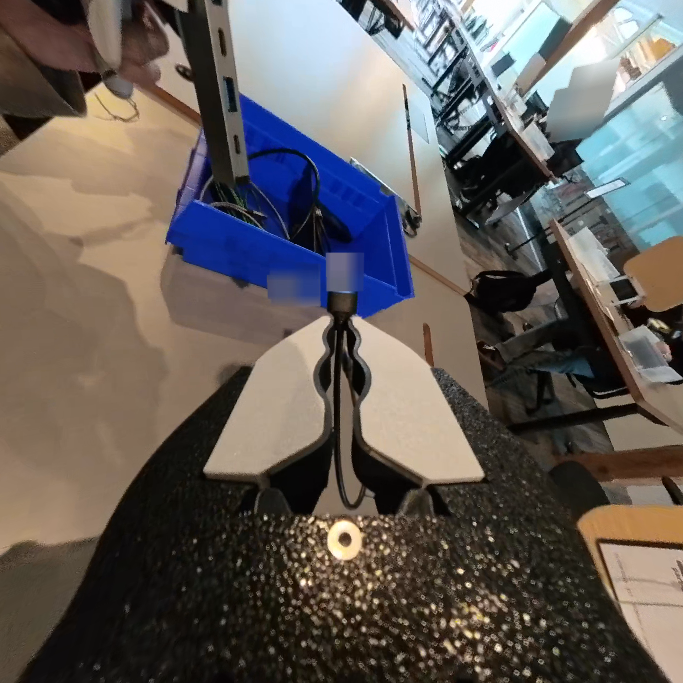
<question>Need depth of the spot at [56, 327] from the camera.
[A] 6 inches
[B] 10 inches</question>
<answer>B</answer>
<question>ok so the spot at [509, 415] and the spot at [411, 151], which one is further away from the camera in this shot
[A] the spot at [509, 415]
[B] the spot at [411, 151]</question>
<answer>A</answer>
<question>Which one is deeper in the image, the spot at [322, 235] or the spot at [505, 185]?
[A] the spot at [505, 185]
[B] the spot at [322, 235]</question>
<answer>A</answer>
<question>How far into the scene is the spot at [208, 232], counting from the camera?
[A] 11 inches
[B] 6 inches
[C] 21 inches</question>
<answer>A</answer>
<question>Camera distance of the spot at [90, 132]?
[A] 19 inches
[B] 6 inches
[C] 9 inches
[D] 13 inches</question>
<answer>D</answer>
